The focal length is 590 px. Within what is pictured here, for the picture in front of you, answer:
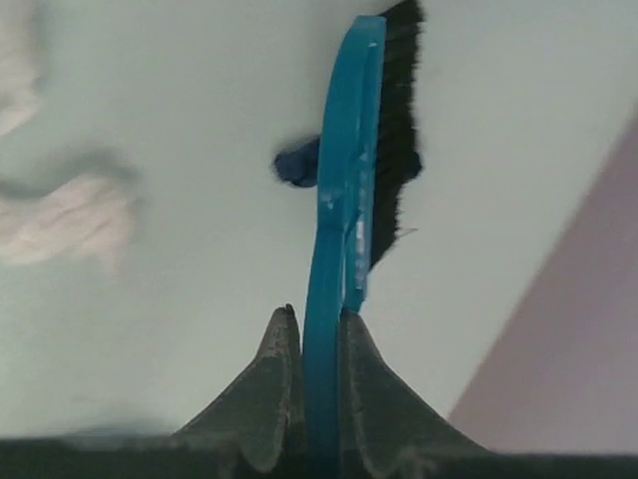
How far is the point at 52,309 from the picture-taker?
0.229m

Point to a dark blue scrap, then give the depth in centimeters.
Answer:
[294,167], 22.1 centimeters

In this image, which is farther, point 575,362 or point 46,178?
point 575,362

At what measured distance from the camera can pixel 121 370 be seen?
0.259m

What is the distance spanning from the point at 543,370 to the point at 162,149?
0.253m

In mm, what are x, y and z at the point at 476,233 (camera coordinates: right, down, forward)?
(73, -3, 273)

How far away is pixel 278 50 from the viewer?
19.6 centimetres

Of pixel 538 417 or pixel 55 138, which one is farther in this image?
pixel 538 417

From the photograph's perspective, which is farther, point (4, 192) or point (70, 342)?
point (70, 342)

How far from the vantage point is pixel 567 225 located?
0.289 metres

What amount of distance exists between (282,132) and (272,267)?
0.202 feet

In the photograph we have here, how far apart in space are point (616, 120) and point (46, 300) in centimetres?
24.8

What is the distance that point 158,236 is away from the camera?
224 millimetres

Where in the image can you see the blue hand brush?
[365,157]

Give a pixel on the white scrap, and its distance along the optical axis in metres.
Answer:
[22, 229], 0.205 metres

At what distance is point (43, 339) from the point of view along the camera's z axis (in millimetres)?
236

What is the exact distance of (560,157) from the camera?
0.261m

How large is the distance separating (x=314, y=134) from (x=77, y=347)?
0.130m

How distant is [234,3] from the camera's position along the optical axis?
7.21 inches

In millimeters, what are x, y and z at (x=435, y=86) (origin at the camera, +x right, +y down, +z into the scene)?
(43, -57, 221)
